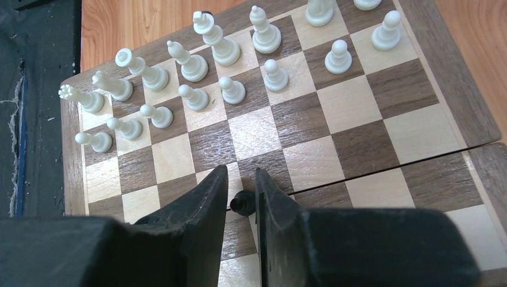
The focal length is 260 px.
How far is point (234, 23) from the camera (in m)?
0.189
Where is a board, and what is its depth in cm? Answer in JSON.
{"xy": [453, 183], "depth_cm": 13.4}
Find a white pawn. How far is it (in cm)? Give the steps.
Pixel: (386, 36)
Opposite edges: (376, 49), (400, 17)
Size in pixels = √((400 - 376)² + (49 - 17)²) = 40 px
Physical size ≈ 2.2 cm
Distance = focal length · physical size / size in pixels = 260 · 2.2 / 40 = 14.3 cm
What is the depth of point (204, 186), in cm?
11.0
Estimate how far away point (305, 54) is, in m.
0.169
